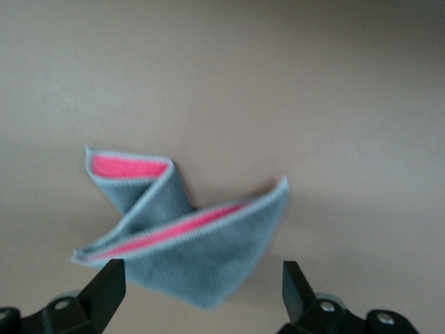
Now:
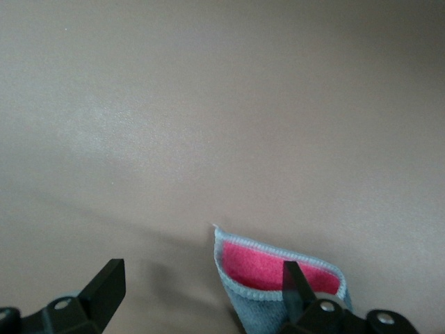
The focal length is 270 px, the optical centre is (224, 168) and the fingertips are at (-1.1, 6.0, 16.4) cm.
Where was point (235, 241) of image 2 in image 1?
[101, 153]
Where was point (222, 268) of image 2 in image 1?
[92, 171]
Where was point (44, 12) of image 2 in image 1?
out of view
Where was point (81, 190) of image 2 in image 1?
out of view
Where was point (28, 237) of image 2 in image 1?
out of view
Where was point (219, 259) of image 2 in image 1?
[90, 166]
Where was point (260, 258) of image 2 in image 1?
[121, 162]
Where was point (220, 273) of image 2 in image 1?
[89, 174]
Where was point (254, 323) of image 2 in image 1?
[117, 202]
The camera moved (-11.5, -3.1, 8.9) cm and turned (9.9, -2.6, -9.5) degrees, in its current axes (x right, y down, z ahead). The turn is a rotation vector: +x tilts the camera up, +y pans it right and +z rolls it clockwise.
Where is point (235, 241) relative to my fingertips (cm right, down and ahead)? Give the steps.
Same point in image 1: (101, 153)
Lens distortion: small
Without the rotation = (101, 153) rotated by (-9.9, 2.6, 9.5) degrees = (116, 181)
Disparity in x = 116 - 235 = -119 px
Pixels from centre = 116 - 224 = -108 px
Depth = (focal length * move right - pixels from centre * move ahead) / disparity = (270 * (-11.5) - (-108) * 8.9) / (-119) = (-3105 - (-961.2)) / (-119) = -2143.8 / (-119) = 18.0 cm
Right of the camera = (x - centre x) * depth / focal length = (235 - 224) * 18.0 / 270 = 0.7 cm
Down from the camera = (y - centre y) * depth / focal length = (241 - 168) * 18.0 / 270 = 4.9 cm
From the fingertips = (right, down, depth) - fingertips = (0.7, 4.9, 18.0) - (-1.1, 6.0, 16.4) = (1.8, -1.1, 1.6) cm
Between the fingers? no
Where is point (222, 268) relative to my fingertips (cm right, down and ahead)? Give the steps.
Same point in image 1: (92, 171)
Lens distortion: small
Without the rotation = (92, 171) rotated by (-9.9, 2.6, 9.5) degrees = (103, 197)
Disparity in x = 103 - 222 = -119 px
Pixels from centre = 103 - 224 = -121 px
Depth = (focal length * move right - pixels from centre * move ahead) / disparity = (270 * (-11.5) - (-121) * 8.9) / (-119) = (-3105 - (-1076.9)) / (-119) = -2028.1 / (-119) = 17.0 cm
Right of the camera = (x - centre x) * depth / focal length = (222 - 224) * 17.0 / 270 = -0.1 cm
Down from the camera = (y - centre y) * depth / focal length = (268 - 168) * 17.0 / 270 = 6.3 cm
From the fingertips = (right, down, depth) - fingertips = (-0.1, 6.3, 17.0) - (-1.1, 6.0, 16.4) = (1.0, 0.3, 0.6) cm
Between the fingers? maybe
